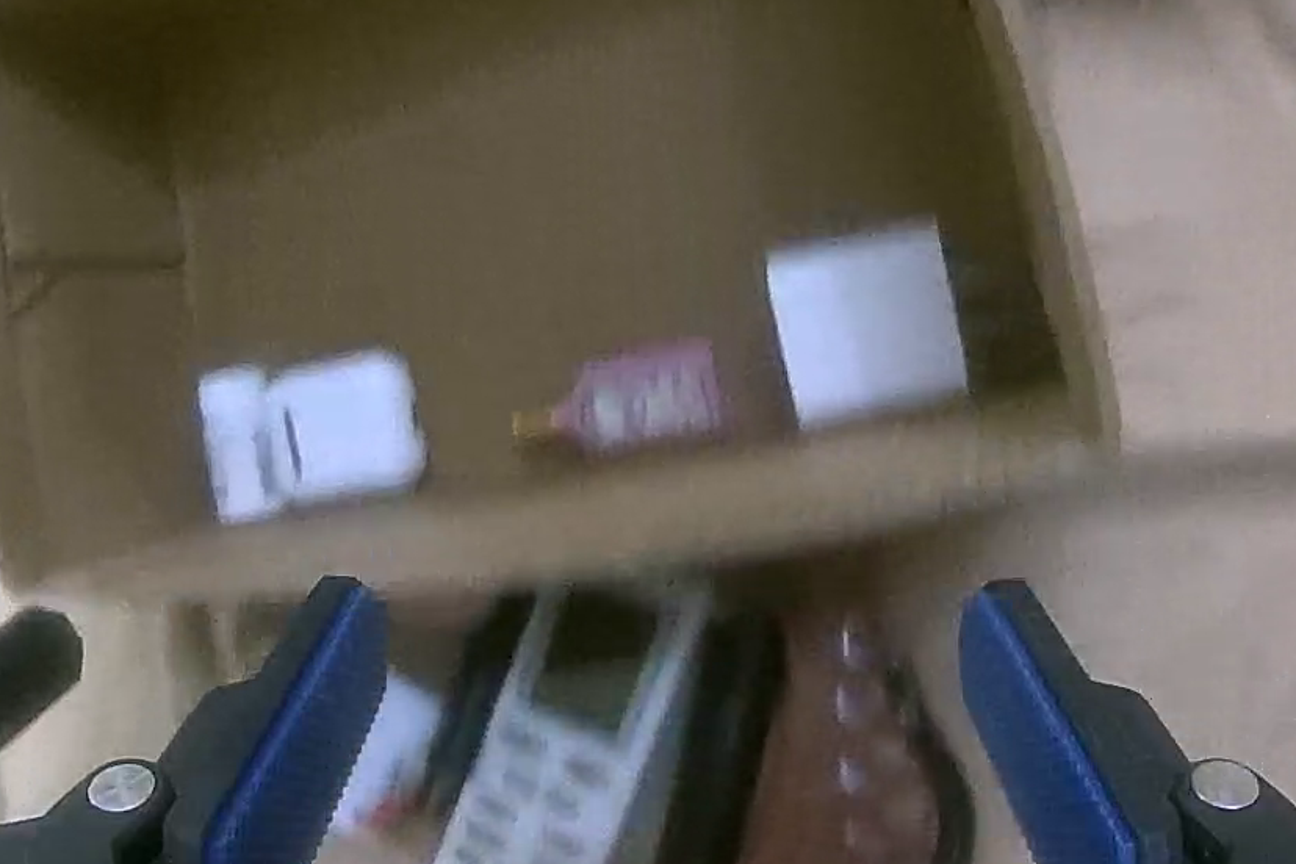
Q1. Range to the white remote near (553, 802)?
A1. It's about 22.0 centimeters away.

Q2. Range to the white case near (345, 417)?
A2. It's about 27.9 centimeters away.

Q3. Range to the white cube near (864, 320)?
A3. It's about 22.1 centimeters away.

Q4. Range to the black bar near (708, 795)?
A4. It's about 21.4 centimeters away.

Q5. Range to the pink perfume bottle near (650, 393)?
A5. It's about 25.1 centimeters away.

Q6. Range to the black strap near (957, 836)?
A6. It's about 19.3 centimeters away.

